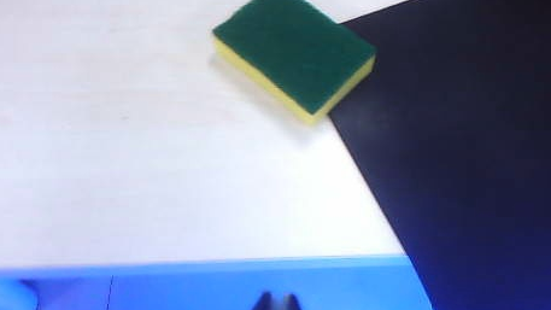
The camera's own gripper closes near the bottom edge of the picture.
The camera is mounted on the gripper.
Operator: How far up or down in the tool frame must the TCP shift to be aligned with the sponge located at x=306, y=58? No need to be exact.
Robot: down 4 in
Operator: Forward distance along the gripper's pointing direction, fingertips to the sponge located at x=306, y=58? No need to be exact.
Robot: 11 in
